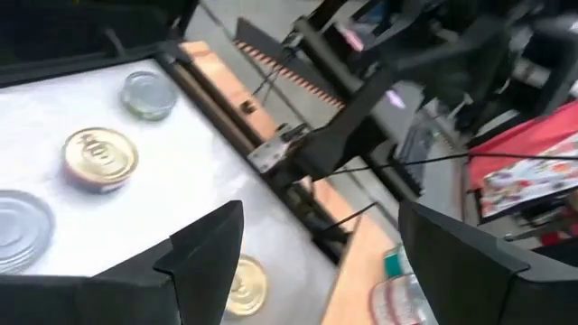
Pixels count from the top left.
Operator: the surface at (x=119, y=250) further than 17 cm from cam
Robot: Yes
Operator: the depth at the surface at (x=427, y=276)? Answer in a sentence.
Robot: The surface at (x=427, y=276) lies at roughly 8.7 cm from the camera.
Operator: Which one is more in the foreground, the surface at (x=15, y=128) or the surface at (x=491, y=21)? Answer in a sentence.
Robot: Of the two, the surface at (x=15, y=128) and the surface at (x=491, y=21), the one nearest the camera is the surface at (x=491, y=21).
